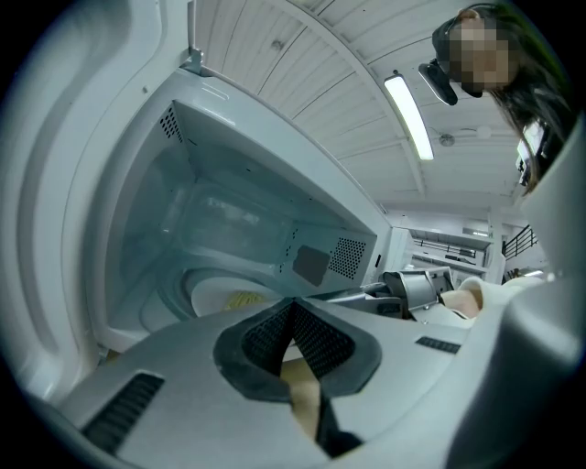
depth reading for pixel (302, 342) = 8.8 cm
real distance pixel (302, 342) to pixel (379, 323) = 5.8 cm
pixel (282, 305) observed depth = 9.1 cm
further back: pixel (303, 342) or pixel (303, 125) = Pixel (303, 125)
true distance pixel (290, 304) to pixel (282, 305) = 0.7 cm
pixel (379, 323)-to-pixel (290, 304) depth gap = 3.4 cm
